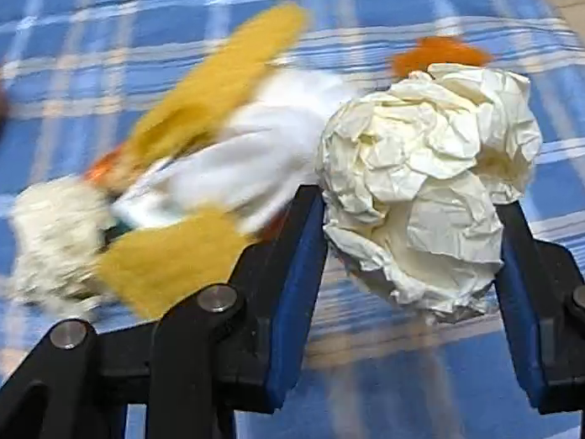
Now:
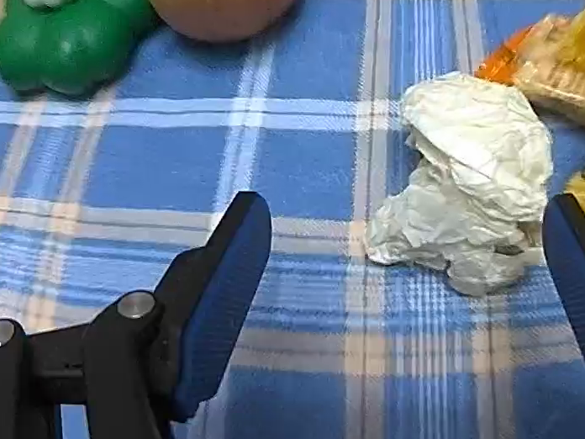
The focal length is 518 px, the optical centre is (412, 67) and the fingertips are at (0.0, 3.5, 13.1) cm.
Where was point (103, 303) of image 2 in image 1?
out of view
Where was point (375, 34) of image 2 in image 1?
[44, 147]
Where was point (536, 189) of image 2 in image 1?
[83, 257]
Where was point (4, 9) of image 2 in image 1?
out of view
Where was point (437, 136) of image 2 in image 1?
[21, 221]
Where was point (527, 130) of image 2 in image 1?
[83, 217]
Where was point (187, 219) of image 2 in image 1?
out of view
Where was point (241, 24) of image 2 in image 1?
out of view
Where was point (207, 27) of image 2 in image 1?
out of view
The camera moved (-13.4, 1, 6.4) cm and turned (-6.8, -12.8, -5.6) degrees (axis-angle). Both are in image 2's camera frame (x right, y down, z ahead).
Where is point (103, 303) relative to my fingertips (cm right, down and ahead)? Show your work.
Same point in image 1: out of view, so can't triangulate
Estimated depth ≈ 13.7 cm
Right of the camera ≈ -10.3 cm
Down from the camera ≈ 7.9 cm
From the fingertips = (right, down, depth) - fingertips = (-10.3, 7.9, 13.7) - (0.0, 3.5, 13.1) = (-10.3, 4.4, 0.6) cm
Between the fingers? no
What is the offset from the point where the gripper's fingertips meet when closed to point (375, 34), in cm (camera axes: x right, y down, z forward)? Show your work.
Same point in image 1: (44, 147)
Lens distortion: too large to triangulate
Estimated depth ≈ 21.0 cm
Right of the camera = (x - centre x) · depth / focal length = (375 - 412) · 21.0 / 518 = -1.5 cm
Down from the camera = (y - centre y) · depth / focal length = (34 - 67) · 21.0 / 518 = -1.3 cm
From the fingertips = (right, down, depth) - fingertips = (-1.5, -1.3, 21.0) - (0.0, 3.5, 13.1) = (-1.5, -4.8, 7.9) cm
Between the fingers? no
